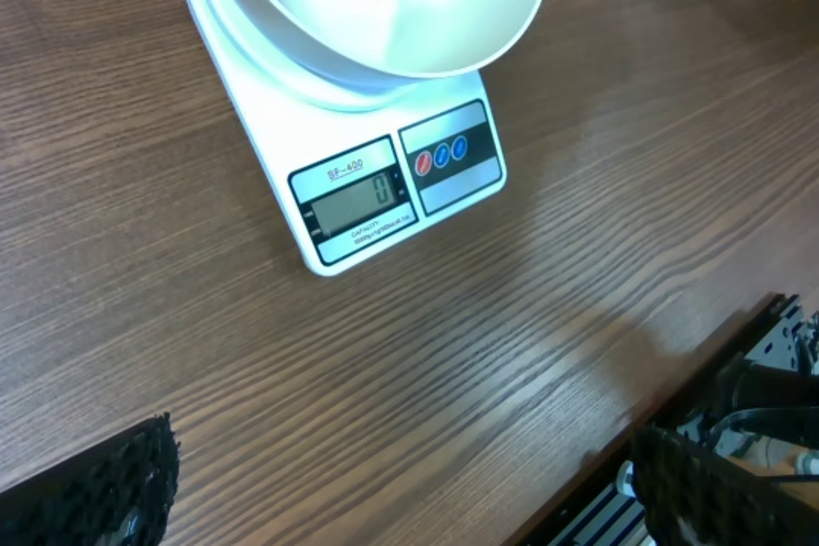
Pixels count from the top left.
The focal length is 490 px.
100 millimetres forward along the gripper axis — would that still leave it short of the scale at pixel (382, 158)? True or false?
true
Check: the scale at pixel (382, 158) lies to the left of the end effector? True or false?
true
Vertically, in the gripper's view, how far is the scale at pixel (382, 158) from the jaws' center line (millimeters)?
up: 7
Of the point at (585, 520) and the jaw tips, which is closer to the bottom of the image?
the point at (585, 520)
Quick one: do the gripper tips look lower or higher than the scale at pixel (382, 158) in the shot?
lower
